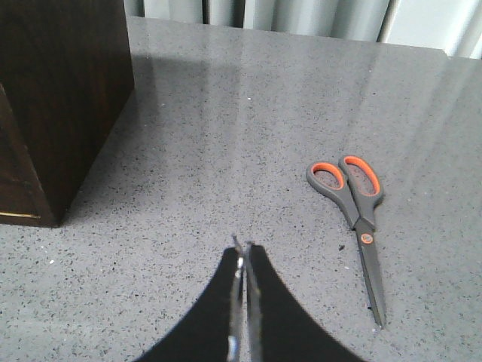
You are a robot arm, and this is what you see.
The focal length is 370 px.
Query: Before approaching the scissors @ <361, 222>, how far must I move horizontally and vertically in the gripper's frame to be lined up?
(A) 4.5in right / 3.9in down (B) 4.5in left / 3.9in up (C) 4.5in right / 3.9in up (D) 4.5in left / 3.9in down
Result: A
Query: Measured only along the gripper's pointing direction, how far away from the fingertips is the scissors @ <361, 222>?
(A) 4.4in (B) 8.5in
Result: B
